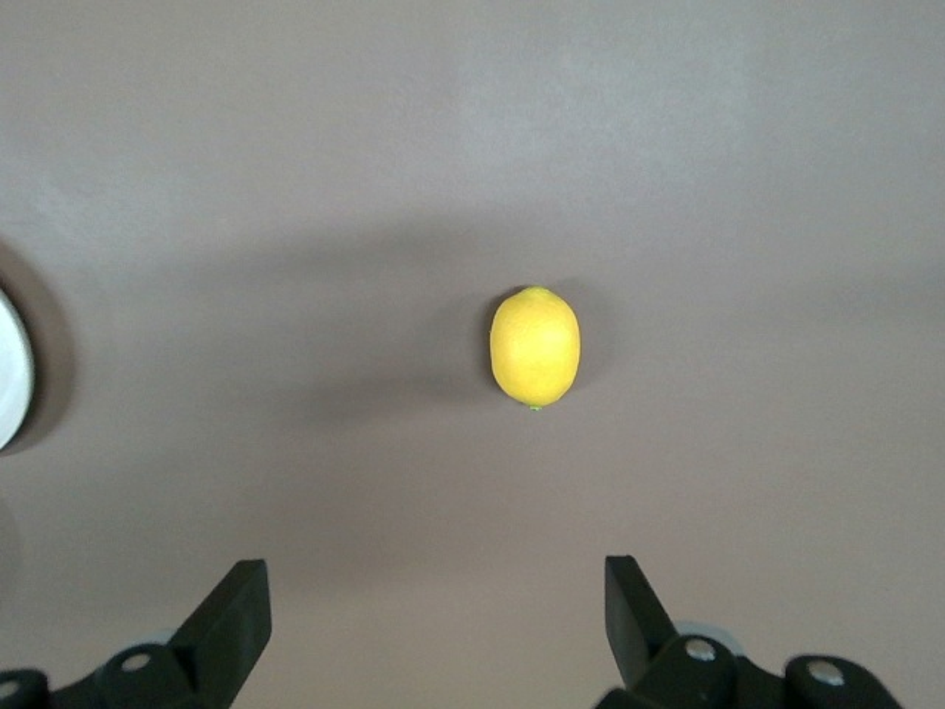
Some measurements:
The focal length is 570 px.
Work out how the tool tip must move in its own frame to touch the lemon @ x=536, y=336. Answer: 5.1 cm to the right, 4.9 cm up and 20.9 cm forward
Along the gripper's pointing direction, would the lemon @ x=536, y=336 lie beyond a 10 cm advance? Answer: yes
